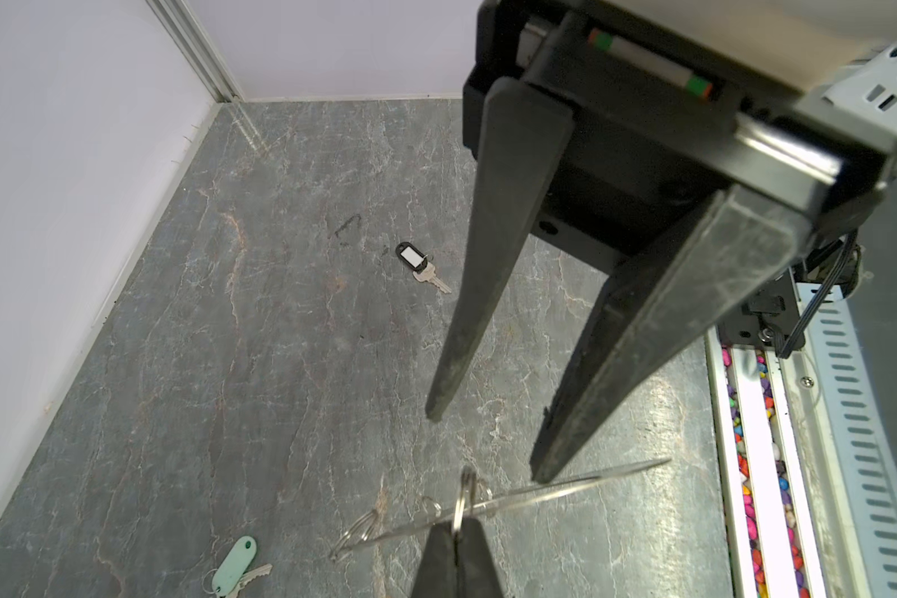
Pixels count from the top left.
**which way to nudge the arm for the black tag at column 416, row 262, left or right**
Left.

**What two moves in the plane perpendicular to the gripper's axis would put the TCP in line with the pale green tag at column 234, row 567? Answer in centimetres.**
19.8 centimetres left, 25.5 centimetres down.

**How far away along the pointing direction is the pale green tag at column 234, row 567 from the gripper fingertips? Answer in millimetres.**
About 157 millimetres.

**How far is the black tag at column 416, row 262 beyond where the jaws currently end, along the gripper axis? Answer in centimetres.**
About 38.4 centimetres.

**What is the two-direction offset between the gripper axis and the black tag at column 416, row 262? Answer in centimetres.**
3.8 centimetres left, 5.1 centimetres down.

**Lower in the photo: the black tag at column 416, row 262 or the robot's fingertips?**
The robot's fingertips.

